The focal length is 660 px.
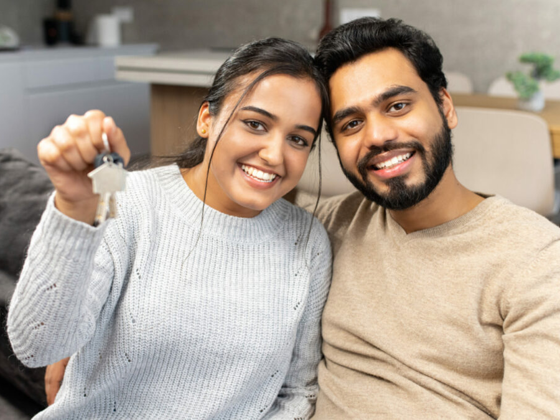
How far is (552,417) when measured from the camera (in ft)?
2.89

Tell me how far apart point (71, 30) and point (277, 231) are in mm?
4326

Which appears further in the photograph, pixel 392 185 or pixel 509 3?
pixel 509 3

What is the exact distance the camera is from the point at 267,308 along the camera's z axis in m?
1.11

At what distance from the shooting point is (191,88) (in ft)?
10.6

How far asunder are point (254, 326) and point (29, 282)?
385mm

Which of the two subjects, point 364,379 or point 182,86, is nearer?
point 364,379

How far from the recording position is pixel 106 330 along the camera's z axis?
1.06 meters

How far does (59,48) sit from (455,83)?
2616mm

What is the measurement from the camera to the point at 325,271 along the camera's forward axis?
3.98 ft

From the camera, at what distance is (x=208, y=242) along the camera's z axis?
1.11 meters

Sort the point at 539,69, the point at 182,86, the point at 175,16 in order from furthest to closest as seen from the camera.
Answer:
the point at 175,16, the point at 182,86, the point at 539,69

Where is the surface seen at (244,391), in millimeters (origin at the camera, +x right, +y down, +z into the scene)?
(-60, 312, 1127)

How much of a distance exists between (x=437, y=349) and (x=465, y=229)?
0.66ft

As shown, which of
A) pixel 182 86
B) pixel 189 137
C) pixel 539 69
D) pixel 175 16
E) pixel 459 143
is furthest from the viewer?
pixel 175 16

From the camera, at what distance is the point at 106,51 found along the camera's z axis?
453 cm

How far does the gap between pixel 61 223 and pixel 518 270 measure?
0.65m

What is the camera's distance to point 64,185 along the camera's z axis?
0.78m

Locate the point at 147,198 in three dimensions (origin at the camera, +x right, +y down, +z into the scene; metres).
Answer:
(-0.22, -0.02, 1.10)

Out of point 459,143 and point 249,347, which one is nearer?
point 249,347

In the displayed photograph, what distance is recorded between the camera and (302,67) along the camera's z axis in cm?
108

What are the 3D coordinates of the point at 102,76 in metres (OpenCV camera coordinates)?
(-1.22, -0.92, 4.52)

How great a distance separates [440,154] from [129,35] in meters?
4.49
